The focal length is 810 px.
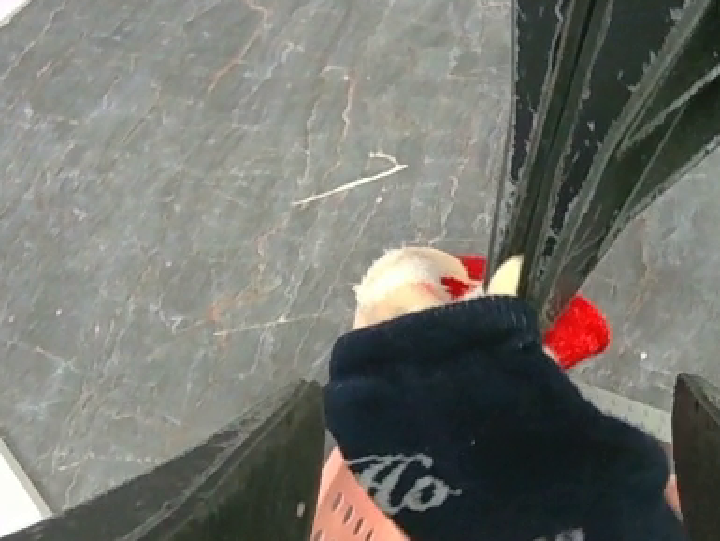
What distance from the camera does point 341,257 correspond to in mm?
455

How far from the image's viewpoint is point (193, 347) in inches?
17.46

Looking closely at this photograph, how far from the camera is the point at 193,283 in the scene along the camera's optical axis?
0.466 meters

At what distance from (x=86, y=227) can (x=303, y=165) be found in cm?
13.0

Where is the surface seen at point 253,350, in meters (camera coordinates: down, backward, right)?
(0.042, -0.434, -0.053)

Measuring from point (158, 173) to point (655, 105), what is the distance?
41.8 centimetres

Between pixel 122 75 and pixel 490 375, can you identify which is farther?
pixel 122 75

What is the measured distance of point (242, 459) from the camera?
0.106m

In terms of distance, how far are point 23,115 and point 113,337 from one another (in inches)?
7.79

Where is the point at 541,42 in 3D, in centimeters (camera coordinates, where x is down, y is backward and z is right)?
(-3.7, -13.0, 3.0)

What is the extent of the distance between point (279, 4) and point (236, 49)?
4.8 centimetres

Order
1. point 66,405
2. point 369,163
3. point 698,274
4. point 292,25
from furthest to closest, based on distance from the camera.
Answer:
point 292,25 → point 369,163 → point 66,405 → point 698,274

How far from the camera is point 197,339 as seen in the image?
0.446 m

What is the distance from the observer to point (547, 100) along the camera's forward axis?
132 mm

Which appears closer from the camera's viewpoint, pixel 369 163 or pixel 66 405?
pixel 66 405

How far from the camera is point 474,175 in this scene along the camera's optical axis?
1.528ft

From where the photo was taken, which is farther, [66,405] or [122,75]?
[122,75]

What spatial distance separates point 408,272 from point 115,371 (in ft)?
0.985

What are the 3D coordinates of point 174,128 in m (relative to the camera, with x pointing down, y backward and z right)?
(-0.089, -0.537, -0.112)

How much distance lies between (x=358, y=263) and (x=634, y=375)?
0.161 metres

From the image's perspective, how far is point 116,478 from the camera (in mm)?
412

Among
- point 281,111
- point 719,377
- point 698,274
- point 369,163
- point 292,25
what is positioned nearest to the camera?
point 719,377

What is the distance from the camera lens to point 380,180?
0.478m
